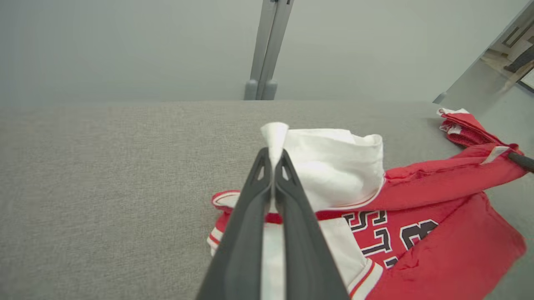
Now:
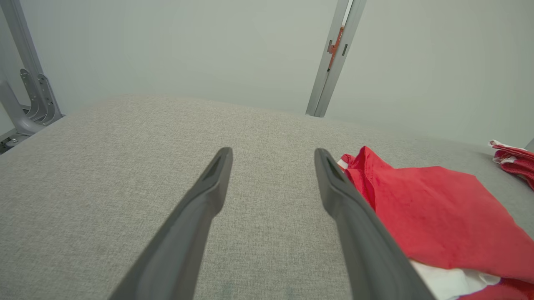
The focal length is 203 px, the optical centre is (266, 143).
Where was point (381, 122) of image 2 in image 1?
[331, 79]
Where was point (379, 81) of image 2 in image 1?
[330, 34]
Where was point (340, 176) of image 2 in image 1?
on the gripper
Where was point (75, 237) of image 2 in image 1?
out of view
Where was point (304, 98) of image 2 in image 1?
[247, 62]
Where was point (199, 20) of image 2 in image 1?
out of view
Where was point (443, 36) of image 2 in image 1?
out of view
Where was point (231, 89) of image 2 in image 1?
[147, 61]
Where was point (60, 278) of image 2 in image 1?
out of view
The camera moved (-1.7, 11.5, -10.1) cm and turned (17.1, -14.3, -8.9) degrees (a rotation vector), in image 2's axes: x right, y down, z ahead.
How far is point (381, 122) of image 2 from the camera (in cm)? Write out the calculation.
Same point in image 1: (331, 79)
Lens distortion: small
Corrected for the turn = (331, 79) rotated by (-17.1, 14.3, 8.9) degrees = (394, 153)
Disparity in y = 153 - 122 = 31 px
Pixels from centre = 153 - 143 = 10 px
Depth = (focal length × move down - pixels from centre × move ahead) / disparity = (203 × 11.5 - 10 × (-10.1)) / 31 = (2334.5 - (-101)) / 31 = 2435.5 / 31 = 78.6 cm
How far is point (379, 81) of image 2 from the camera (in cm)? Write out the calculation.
Same point in image 1: (330, 34)
Lens distortion: small
Corrected for the turn = (330, 34) rotated by (-17.1, 14.3, 8.9) degrees = (394, 110)
Disparity in y = 110 - 81 = 29 px
Pixels from centre = 110 - 143 = -33 px
Depth = (focal length × move down - pixels from centre × move ahead) / disparity = (203 × 11.5 - (-33) × (-10.1)) / 29 = (2334.5 - 333.3) / 29 = 2001.2 / 29 = 69.0 cm
